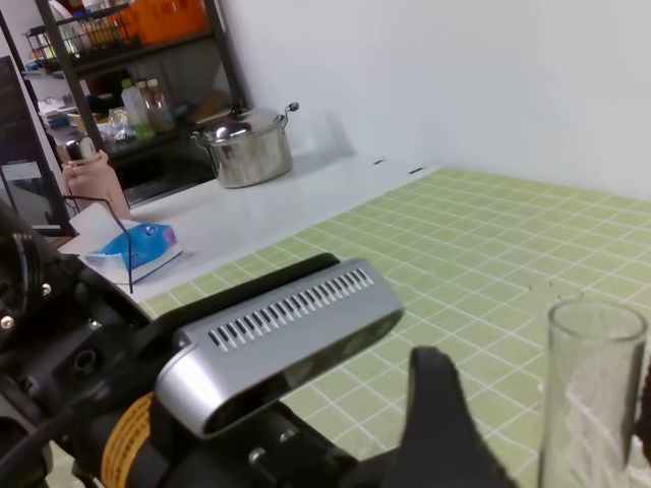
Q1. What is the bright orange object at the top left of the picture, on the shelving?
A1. An orange plastic basket or bin

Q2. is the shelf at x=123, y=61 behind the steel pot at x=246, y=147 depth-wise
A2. Yes.

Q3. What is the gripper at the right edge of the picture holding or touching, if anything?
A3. A clear, glass-like cylinder

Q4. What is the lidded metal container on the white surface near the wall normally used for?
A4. It is normally used for cooking food on a stove.

